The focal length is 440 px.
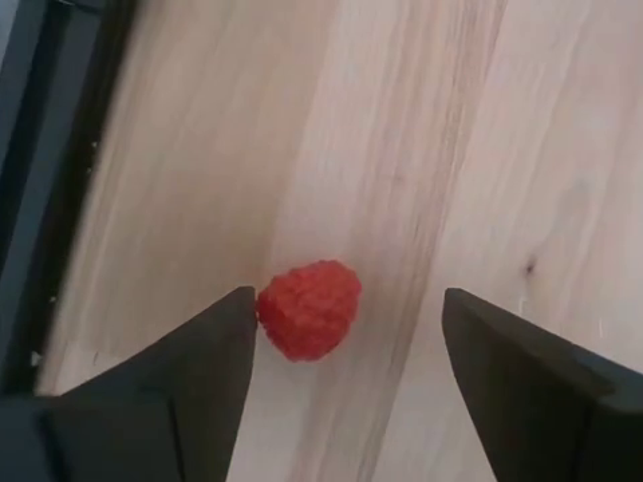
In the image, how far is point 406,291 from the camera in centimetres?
12.7

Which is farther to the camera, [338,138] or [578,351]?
[338,138]

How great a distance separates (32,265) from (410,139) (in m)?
0.108

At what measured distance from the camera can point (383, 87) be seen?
12.4 centimetres

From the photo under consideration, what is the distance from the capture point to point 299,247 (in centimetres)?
12.3

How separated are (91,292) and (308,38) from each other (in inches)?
3.64

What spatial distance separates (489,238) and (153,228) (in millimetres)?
96

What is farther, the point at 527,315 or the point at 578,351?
the point at 527,315

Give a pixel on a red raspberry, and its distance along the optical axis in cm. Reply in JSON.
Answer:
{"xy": [310, 308], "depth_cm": 10.9}

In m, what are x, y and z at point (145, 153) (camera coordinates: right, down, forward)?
(-0.048, -0.024, 0.118)

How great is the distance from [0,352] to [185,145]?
7.3 centimetres

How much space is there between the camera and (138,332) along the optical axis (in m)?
0.120

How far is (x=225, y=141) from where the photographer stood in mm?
120

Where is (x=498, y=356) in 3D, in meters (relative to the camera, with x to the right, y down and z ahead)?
(0.033, 0.022, 0.082)

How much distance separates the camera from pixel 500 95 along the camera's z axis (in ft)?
0.419

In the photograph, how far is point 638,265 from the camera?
135 mm

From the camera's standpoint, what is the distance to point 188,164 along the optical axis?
0.391 ft
